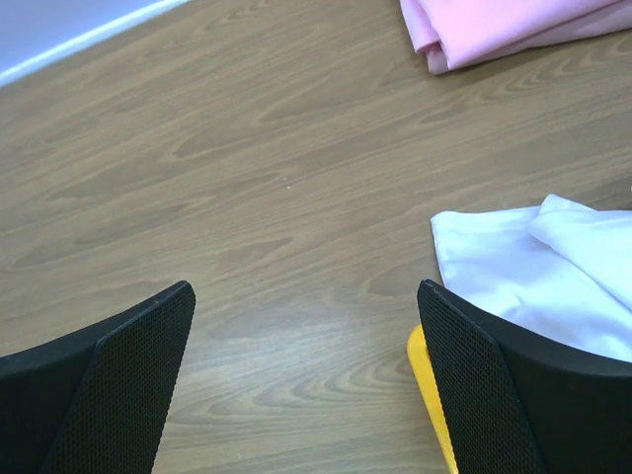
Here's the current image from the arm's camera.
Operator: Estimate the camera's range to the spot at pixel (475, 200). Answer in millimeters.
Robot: It's 330 millimeters away.
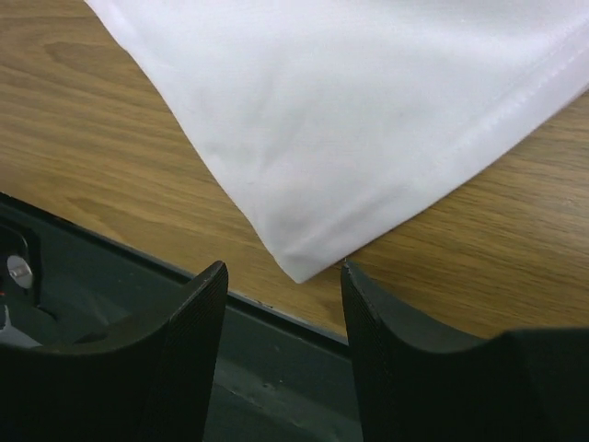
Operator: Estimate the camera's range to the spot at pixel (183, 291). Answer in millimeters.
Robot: It's 113 millimeters away.
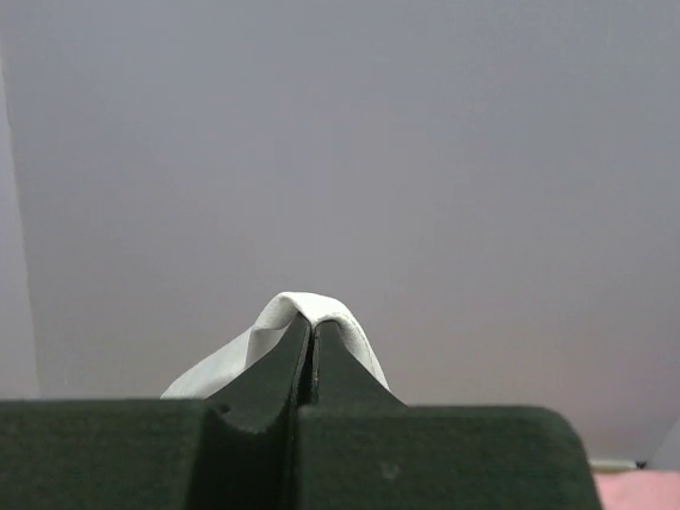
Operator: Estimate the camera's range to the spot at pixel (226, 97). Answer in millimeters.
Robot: It's 578 millimeters away.
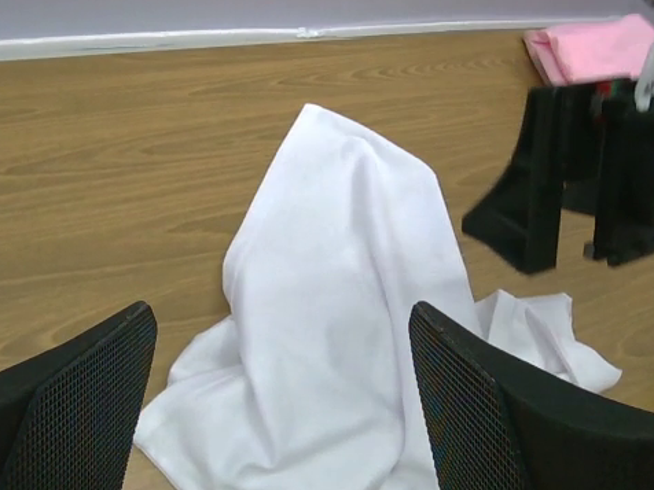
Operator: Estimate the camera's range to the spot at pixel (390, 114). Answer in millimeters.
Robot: It's 605 millimeters away.
